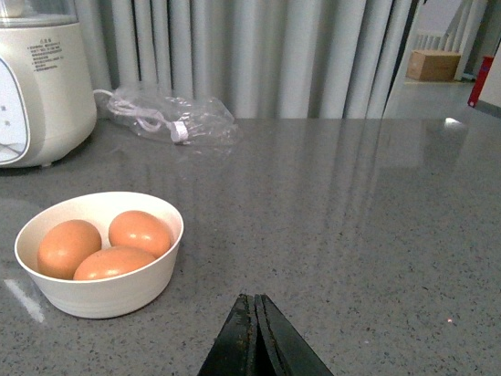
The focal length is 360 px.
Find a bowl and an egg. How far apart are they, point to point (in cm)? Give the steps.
Bowl: at (111, 297), depth ~ 22.8 cm
Egg: at (136, 228), depth ~ 27.7 cm
Offset in the image plane ~ 4.3 cm
Depth offset = 27.7 - 22.8 = 4.9 cm
Total distance = sqrt(offset in the image plane**2 + depth offset**2) = sqrt(4.3**2 + 4.9**2) = 6.5 cm
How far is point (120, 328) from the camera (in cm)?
24.5
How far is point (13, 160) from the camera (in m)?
0.426
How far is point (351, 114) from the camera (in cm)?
71.5
